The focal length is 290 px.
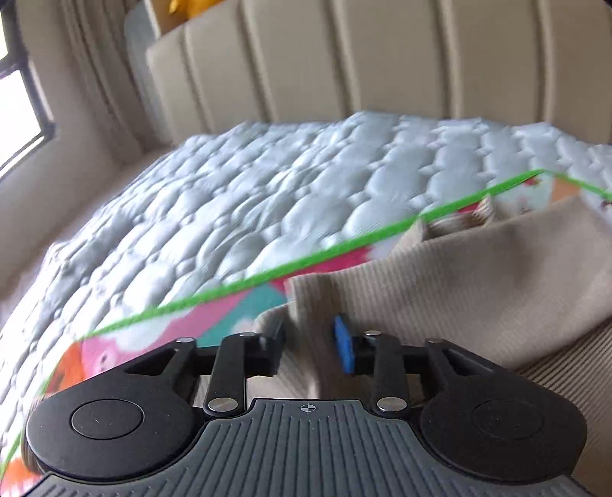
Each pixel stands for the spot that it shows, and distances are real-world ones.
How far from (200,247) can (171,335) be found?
0.115 metres

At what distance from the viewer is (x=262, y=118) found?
23.06 inches

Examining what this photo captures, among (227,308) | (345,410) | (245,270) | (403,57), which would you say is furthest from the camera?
(403,57)

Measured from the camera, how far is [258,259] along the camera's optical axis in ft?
0.897

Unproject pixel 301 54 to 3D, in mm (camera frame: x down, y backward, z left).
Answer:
(-381, -454, 10)

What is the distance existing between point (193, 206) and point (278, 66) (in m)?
0.344

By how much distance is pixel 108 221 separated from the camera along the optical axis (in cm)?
41.9

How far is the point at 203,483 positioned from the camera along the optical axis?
0.036 metres

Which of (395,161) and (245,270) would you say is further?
(395,161)

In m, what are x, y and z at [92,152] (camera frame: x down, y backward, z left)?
(-0.507, -1.081, 1.080)

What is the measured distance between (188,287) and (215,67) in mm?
543

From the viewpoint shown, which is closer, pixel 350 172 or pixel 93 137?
pixel 350 172

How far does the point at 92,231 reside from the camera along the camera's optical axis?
41.9cm

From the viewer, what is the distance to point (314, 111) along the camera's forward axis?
0.530 metres

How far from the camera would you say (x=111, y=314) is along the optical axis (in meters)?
0.260

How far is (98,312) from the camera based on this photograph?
27.0 cm

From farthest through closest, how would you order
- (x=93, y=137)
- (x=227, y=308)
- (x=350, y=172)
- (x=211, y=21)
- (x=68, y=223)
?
(x=93, y=137)
(x=68, y=223)
(x=211, y=21)
(x=350, y=172)
(x=227, y=308)

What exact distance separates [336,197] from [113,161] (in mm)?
1415

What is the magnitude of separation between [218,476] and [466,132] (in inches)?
19.42

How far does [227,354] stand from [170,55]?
30.69 inches

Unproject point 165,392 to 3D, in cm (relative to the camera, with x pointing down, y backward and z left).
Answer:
(3.6, -6.0, 3.6)

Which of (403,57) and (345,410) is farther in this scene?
(403,57)

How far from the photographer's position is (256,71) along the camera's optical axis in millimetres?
511
